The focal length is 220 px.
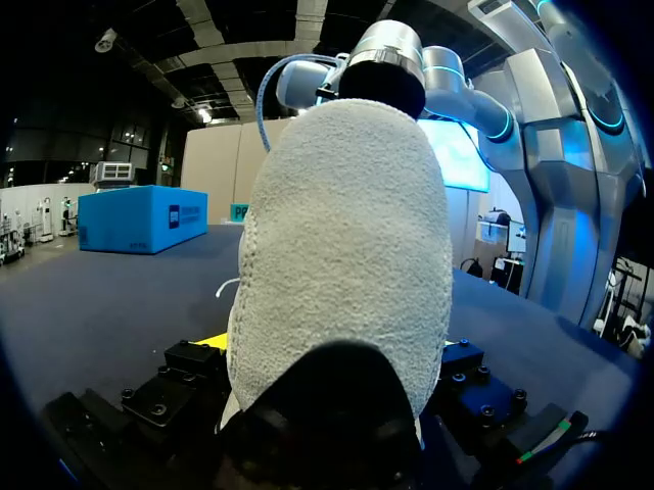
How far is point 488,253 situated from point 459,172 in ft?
4.474

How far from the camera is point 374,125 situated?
56 mm

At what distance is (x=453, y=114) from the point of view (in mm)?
378

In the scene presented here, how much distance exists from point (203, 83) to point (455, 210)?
6.010m

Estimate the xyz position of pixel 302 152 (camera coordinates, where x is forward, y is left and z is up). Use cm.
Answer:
(5.6, 0.6, 2.7)

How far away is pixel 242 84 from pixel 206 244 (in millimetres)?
5378

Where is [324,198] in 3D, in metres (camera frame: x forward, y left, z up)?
(0.052, 0.000, 0.013)

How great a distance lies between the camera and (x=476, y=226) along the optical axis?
2.466 m

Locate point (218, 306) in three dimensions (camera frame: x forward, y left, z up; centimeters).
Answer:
(19.2, 10.7, -5.7)

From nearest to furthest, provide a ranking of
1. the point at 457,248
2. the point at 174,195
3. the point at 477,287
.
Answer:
the point at 477,287, the point at 174,195, the point at 457,248

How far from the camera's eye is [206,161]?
2.181 meters

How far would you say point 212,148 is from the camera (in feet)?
7.082

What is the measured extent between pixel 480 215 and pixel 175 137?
23.510 ft

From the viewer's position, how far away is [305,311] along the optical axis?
0.154 ft

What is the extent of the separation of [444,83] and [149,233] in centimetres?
70.3

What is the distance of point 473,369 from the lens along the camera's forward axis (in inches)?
2.40

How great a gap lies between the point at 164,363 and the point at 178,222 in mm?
462

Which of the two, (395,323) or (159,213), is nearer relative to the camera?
(395,323)

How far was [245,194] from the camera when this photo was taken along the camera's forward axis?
2.262 meters

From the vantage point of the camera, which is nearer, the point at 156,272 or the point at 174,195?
the point at 156,272

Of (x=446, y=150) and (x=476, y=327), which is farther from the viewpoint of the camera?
(x=446, y=150)

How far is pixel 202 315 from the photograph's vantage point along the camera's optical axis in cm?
16.9

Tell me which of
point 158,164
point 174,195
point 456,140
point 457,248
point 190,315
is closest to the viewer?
point 190,315
